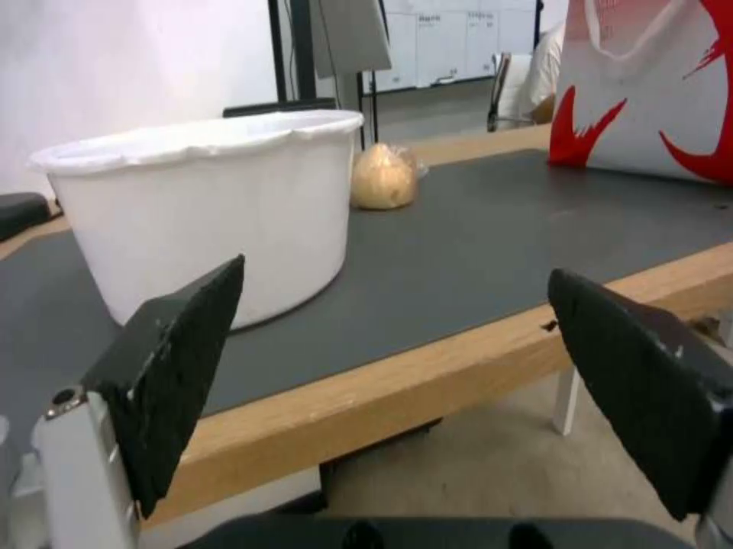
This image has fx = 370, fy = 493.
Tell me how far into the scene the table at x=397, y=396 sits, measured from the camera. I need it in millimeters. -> 203 mm
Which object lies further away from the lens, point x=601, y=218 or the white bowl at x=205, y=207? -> point x=601, y=218
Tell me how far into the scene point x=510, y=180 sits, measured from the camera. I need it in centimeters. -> 51.4 cm
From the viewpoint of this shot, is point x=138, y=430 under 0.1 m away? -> yes
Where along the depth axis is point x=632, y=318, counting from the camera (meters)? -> 0.086 m
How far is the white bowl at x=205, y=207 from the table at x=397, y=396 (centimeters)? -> 13.5 cm
